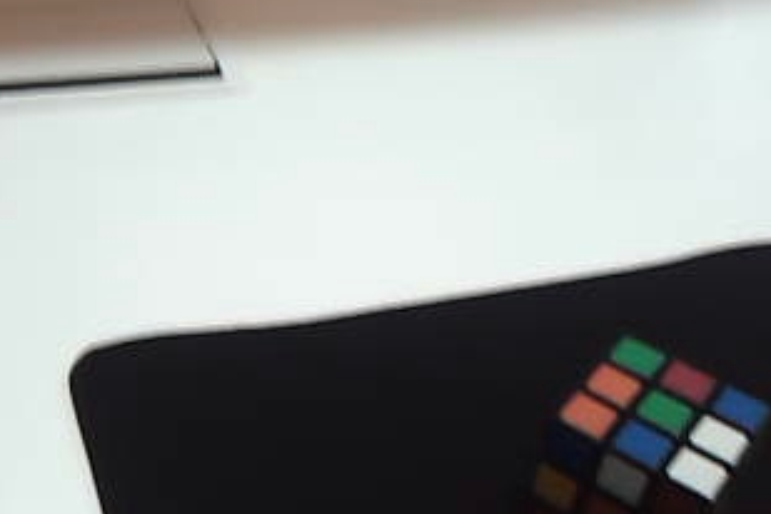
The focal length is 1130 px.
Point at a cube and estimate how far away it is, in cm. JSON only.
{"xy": [642, 447], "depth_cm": 36.6}
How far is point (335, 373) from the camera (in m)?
0.463
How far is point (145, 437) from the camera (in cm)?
42.7
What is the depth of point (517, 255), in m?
0.537
